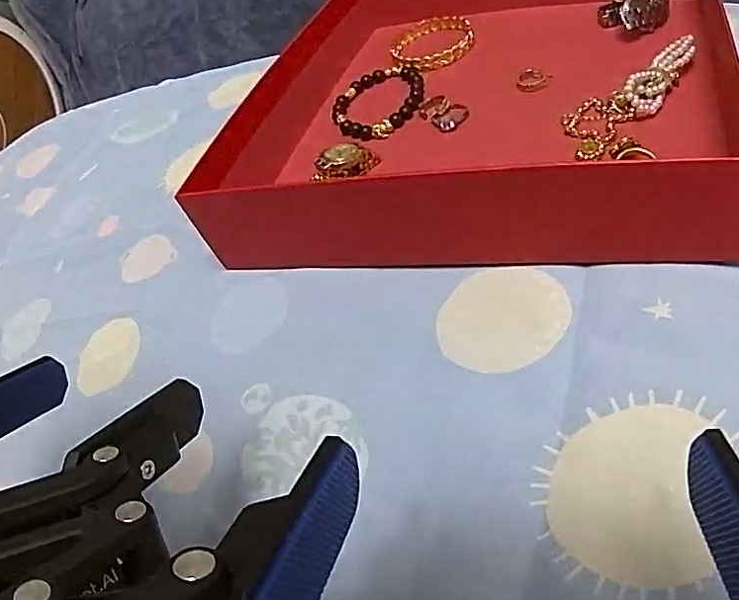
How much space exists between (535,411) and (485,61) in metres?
0.24

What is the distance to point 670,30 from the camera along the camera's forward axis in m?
0.30

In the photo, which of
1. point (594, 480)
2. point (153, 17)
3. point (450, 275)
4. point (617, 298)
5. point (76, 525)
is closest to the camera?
point (76, 525)

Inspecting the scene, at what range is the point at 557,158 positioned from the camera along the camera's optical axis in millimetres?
266

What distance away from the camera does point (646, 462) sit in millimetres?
167

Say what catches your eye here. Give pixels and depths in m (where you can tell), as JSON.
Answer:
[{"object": "gold chain", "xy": [597, 124]}, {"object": "dark bead bracelet", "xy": [375, 103]}, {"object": "watch", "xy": [345, 159], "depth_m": 0.297}, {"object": "shallow red box", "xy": [480, 226], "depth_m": 0.223}, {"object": "gold bangle", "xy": [433, 39]}, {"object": "pearl bracelet", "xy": [661, 83]}]

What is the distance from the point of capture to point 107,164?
17.38 inches

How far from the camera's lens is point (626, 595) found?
0.14 metres

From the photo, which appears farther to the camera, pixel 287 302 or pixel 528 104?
pixel 528 104

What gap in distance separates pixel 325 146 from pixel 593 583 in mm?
266

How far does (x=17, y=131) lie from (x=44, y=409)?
3.741 feet

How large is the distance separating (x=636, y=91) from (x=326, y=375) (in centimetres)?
19.5

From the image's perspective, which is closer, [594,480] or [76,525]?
[76,525]

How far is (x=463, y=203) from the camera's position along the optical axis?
0.708 ft

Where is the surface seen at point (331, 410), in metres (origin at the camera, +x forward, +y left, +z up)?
(0.224, 0.015, -0.041)

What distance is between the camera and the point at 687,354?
0.18m

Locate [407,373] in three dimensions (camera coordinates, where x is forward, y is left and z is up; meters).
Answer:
(0.222, -0.013, -0.027)

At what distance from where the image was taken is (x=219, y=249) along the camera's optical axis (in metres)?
0.29
